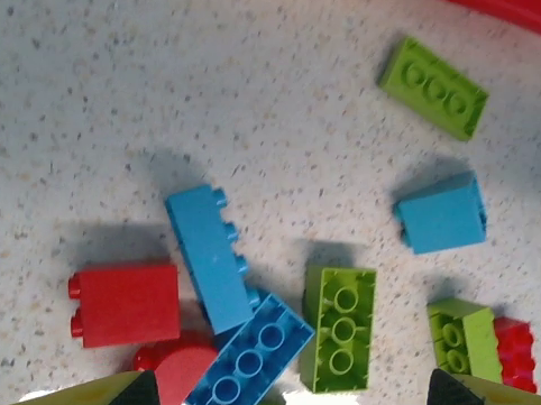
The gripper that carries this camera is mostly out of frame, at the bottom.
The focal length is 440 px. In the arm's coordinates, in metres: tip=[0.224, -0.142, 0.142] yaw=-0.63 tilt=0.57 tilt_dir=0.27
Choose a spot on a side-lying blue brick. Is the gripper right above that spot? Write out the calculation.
Side-lying blue brick: pixel (210, 258)
Where the gripper would land: (207, 306)
Error right in the picture ≈ 0.001 m
Error up in the picture ≈ 0.021 m
Picture right, in the arm's axes = (cos(yaw), sin(yaw)) = (cos(-0.63), sin(-0.63)) = (0.808, -0.589)
Picture up, in the arm's axes = (-sin(yaw), cos(yaw)) = (0.589, 0.808)
Move = error right × picture right + error up × picture up = 0.001 × (0.808, -0.589) + 0.021 × (0.589, 0.808) = (0.013, 0.016) m
Goal = tip + move = (0.224, -0.142) + (0.013, 0.016) = (0.237, -0.126) m
Length of the move = √(0.013² + 0.016²) = 0.021 m
Lined up (within 0.02 m)? 0.021 ≥ 0.02, so no
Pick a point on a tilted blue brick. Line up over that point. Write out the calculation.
Tilted blue brick: pixel (249, 365)
Where the gripper would land: (207, 306)
Error right in the picture ≈ 0.022 m
Error up in the picture ≈ -0.032 m
Picture right, in the arm's axes = (cos(yaw), sin(yaw)) = (cos(-0.63), sin(-0.63)) = (0.808, -0.589)
Picture up, in the arm's axes = (-sin(yaw), cos(yaw)) = (0.589, 0.808)
Move = error right × picture right + error up × picture up = 0.022 × (0.808, -0.589) + (-0.032) × (0.589, 0.808) = (-0.001, -0.039) m
Goal = tip + move = (0.224, -0.142) + (-0.001, -0.039) = (0.223, -0.181) m
Length of the move = √((-0.001)² + (-0.039)²) = 0.039 m
Lined up before moving (within 0.02 m)? 0.039 ≥ 0.02, so no
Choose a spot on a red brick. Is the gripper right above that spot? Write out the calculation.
Red brick: pixel (129, 303)
Where the gripper would land: (207, 306)
Error right in the picture ≈ -0.032 m
Error up in the picture ≈ 0.004 m
Picture right, in the arm's axes = (cos(yaw), sin(yaw)) = (cos(-0.63), sin(-0.63)) = (0.808, -0.589)
Picture up, in the arm's axes = (-sin(yaw), cos(yaw)) = (0.589, 0.808)
Move = error right × picture right + error up × picture up = -0.032 × (0.808, -0.589) + 0.004 × (0.589, 0.808) = (-0.024, 0.022) m
Goal = tip + move = (0.224, -0.142) + (-0.024, 0.022) = (0.200, -0.120) m
Length of the move = √((-0.024)² + 0.022²) = 0.033 m
Lined up (within 0.02 m)? 0.033 ≥ 0.02, so no
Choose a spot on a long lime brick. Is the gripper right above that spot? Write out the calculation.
Long lime brick: pixel (339, 328)
Where the gripper would land: (207, 306)
Error right in the picture ≈ 0.071 m
Error up in the picture ≈ -0.019 m
Picture right, in the arm's axes = (cos(yaw), sin(yaw)) = (cos(-0.63), sin(-0.63)) = (0.808, -0.589)
Picture up, in the arm's axes = (-sin(yaw), cos(yaw)) = (0.589, 0.808)
Move = error right × picture right + error up × picture up = 0.071 × (0.808, -0.589) + (-0.019) × (0.589, 0.808) = (0.046, -0.057) m
Goal = tip + move = (0.224, -0.142) + (0.046, -0.057) = (0.270, -0.199) m
Length of the move = √(0.046² + (-0.057)²) = 0.073 m
Lined up (within 0.02 m)? 0.073 ≥ 0.02, so no
